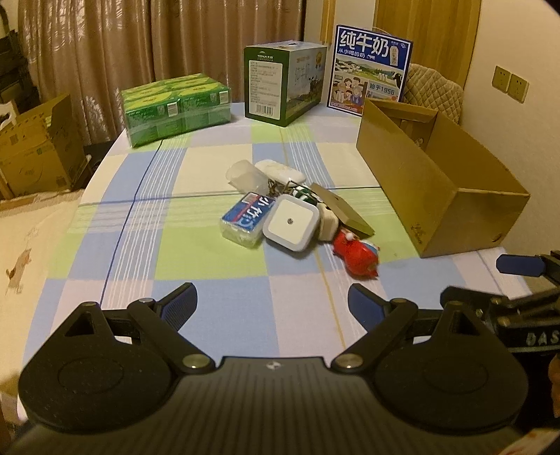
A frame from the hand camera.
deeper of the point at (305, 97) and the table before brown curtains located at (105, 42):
table before brown curtains located at (105, 42)
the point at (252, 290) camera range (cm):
30.8
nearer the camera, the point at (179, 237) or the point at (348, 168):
point at (179, 237)
